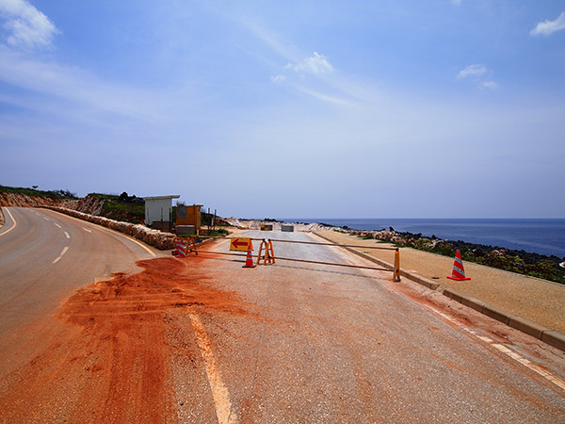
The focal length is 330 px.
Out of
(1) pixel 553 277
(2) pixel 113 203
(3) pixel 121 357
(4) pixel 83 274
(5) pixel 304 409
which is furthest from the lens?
(2) pixel 113 203

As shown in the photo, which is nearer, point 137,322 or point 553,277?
point 137,322

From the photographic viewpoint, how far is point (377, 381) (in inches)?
149

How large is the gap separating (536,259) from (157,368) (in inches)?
1035

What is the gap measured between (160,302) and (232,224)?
48.3 m

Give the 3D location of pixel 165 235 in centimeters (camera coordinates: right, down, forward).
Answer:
(-604, 119, 1725)

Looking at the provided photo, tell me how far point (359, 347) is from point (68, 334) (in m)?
4.32

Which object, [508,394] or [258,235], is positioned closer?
[508,394]

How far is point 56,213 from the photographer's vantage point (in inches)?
1795

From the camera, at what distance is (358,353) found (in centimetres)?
454

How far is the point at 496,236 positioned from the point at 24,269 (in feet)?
262

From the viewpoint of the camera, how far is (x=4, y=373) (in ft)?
12.5

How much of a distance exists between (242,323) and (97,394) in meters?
2.58

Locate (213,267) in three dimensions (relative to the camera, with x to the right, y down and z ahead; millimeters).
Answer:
(-2488, 1981, 12031)

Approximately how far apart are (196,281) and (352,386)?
6503 mm

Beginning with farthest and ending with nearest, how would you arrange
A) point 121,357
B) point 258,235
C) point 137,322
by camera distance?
point 258,235 → point 137,322 → point 121,357

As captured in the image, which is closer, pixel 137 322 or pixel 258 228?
pixel 137 322

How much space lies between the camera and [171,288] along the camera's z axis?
823cm

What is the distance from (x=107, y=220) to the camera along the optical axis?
2920 centimetres

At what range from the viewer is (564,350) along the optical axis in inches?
206

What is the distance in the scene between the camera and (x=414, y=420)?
120 inches

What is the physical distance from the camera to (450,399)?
3.48 metres

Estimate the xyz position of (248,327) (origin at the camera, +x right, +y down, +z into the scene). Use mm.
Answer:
(-564, 1892, 5488)
